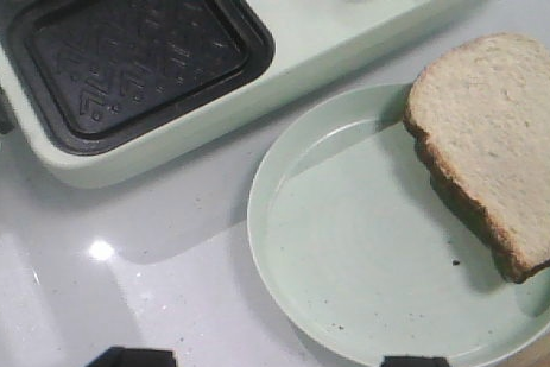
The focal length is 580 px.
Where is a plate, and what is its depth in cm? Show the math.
Pixel: (374, 236)
Opposite edges: (278, 138), (513, 352)
Span in pixels = sqrt((513 - 278)**2 + (352 - 138)**2) = 318 px
Real span ~ 17.8 cm
Depth = focal length * real span / span in pixels = 580 * 17.8 / 318 = 32.5 cm
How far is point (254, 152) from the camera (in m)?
0.375
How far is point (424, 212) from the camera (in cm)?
34.7
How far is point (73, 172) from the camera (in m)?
0.313
